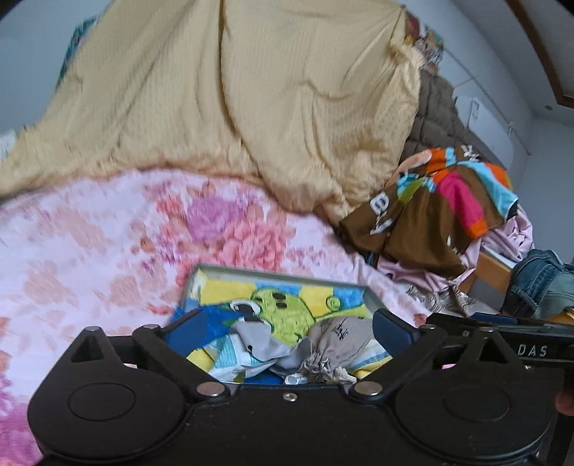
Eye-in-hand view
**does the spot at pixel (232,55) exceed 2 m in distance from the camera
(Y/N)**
N

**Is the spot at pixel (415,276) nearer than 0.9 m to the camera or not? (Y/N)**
Y

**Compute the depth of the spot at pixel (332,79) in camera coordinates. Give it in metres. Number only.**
0.843

